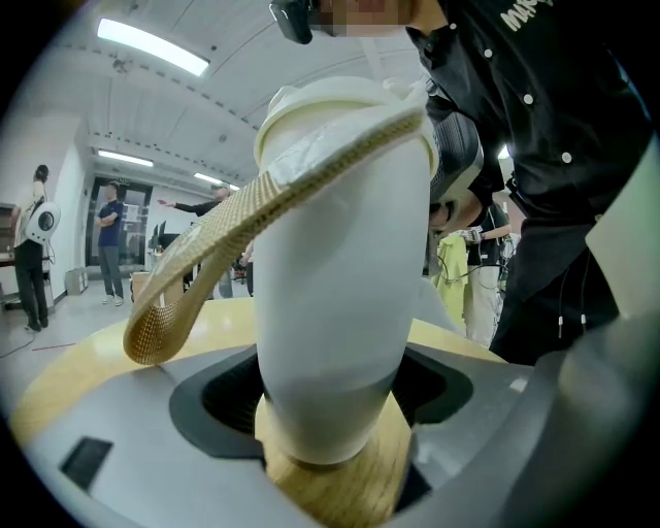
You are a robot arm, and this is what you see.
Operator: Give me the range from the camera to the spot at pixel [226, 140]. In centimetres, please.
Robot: Roughly 213.8 cm.
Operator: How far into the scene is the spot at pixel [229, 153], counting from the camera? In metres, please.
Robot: Roughly 2.532 m.
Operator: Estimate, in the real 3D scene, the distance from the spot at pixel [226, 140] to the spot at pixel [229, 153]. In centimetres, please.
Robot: Roughly 43.3 cm.
